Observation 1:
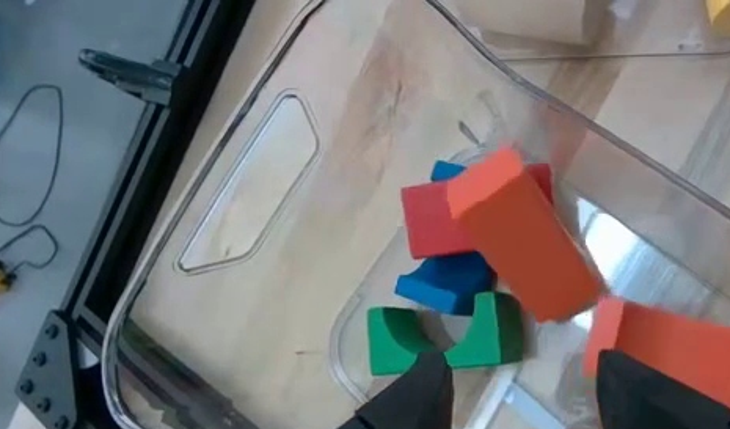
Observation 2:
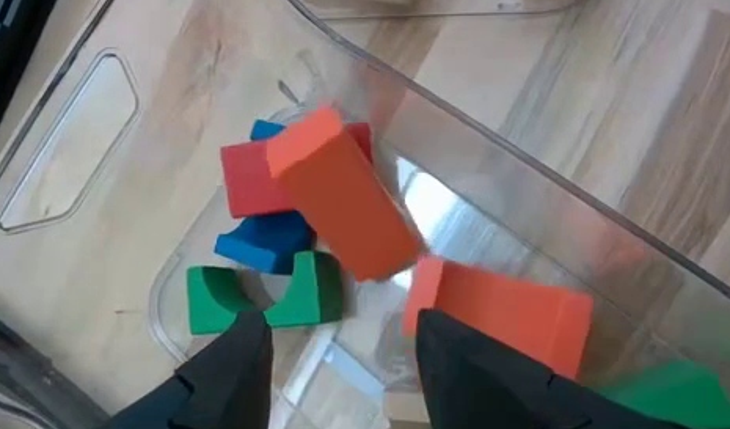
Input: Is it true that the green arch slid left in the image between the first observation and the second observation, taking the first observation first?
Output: Yes
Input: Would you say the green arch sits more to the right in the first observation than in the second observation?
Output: Yes
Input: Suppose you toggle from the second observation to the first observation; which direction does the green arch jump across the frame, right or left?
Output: Right
